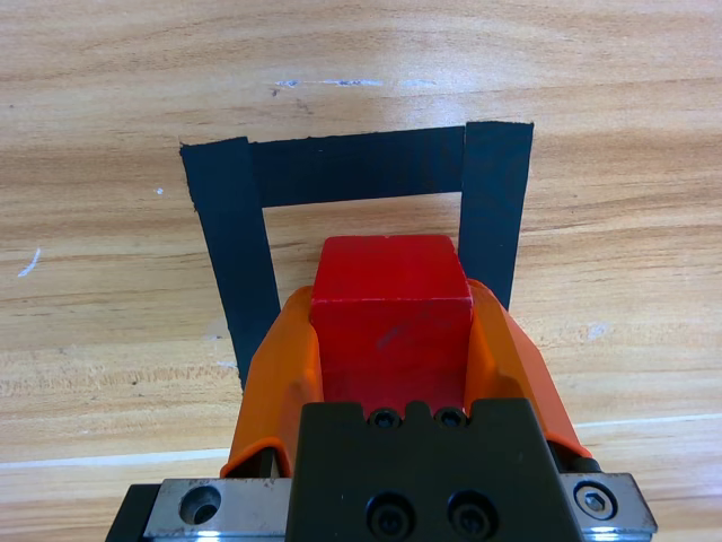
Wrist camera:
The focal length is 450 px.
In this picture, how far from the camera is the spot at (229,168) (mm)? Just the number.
132
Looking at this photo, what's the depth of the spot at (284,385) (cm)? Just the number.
9.7
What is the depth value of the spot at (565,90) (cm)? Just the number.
12.4
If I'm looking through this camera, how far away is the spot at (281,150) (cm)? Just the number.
13.0
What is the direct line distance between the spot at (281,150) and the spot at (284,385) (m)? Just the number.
0.069
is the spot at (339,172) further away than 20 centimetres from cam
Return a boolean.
false
